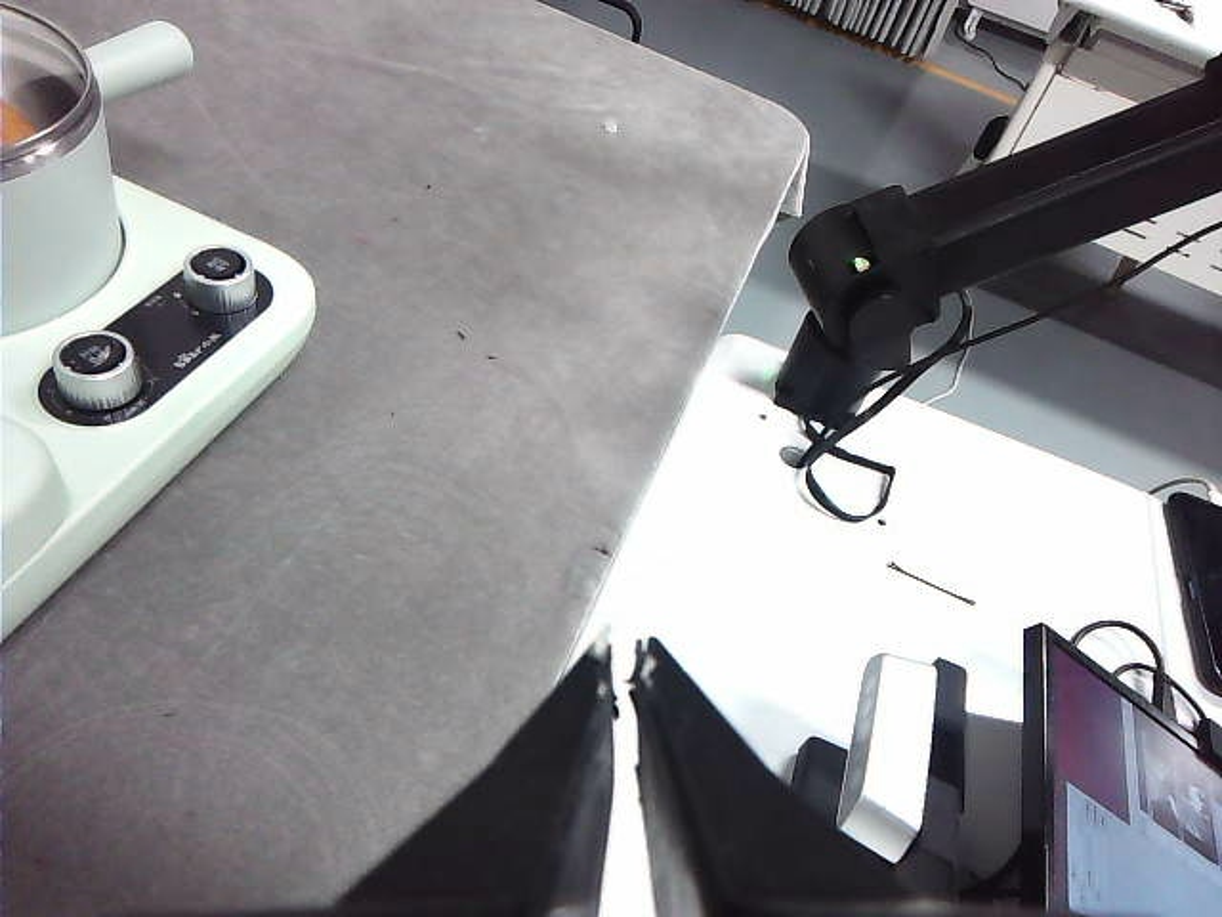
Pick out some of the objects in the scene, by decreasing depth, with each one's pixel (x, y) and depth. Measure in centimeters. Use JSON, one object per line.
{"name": "black electronic device", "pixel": [873, 270], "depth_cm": 48.6}
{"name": "small pot with lid", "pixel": [62, 228], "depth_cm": 40.1}
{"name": "black monitor", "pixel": [1121, 810], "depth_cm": 37.8}
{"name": "white and black device", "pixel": [902, 795], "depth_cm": 30.9}

